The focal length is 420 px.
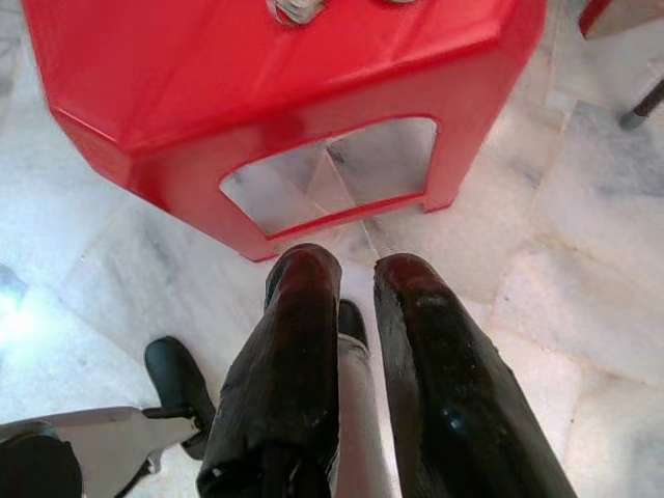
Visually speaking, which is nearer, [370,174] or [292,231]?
[292,231]

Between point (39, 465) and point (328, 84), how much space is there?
31.0 cm

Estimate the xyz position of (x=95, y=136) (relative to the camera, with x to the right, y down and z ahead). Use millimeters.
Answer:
(-114, -52, 203)

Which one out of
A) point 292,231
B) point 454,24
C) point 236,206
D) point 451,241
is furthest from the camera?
point 451,241

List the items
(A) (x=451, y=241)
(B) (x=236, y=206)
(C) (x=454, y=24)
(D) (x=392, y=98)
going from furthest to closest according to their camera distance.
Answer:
1. (A) (x=451, y=241)
2. (B) (x=236, y=206)
3. (D) (x=392, y=98)
4. (C) (x=454, y=24)

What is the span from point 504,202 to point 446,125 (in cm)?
37.8

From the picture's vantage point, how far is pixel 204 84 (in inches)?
7.77

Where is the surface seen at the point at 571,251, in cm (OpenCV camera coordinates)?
(35.6, 1.4, 60.5)

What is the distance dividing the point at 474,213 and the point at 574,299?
7.51 inches

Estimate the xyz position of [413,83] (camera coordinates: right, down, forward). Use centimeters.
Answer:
(4.3, -8.0, 20.9)

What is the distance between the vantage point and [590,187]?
0.611m

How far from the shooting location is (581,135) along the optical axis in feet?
2.011

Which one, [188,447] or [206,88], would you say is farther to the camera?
[188,447]

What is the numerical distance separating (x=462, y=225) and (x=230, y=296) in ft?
1.190

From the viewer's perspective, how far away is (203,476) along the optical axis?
63 millimetres

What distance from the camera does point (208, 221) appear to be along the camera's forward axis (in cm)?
35.7

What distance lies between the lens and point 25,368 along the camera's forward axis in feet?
2.148

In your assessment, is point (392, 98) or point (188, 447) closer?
point (392, 98)

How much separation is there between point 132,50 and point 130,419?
34.0 cm

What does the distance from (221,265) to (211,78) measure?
46.4cm

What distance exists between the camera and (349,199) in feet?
2.066

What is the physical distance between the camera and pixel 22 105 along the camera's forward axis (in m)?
0.668

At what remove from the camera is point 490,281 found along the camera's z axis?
23.97 inches
